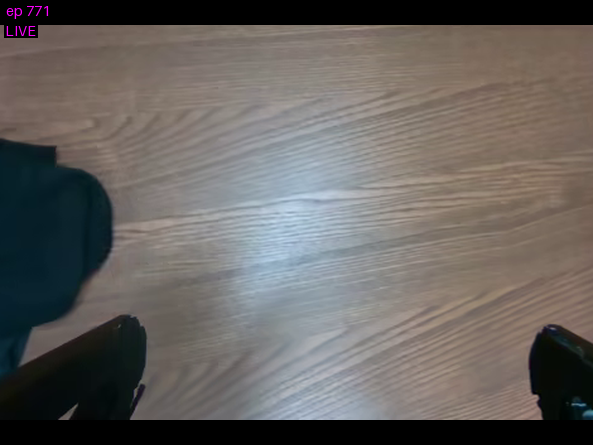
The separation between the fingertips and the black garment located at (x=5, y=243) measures 0.395 m.
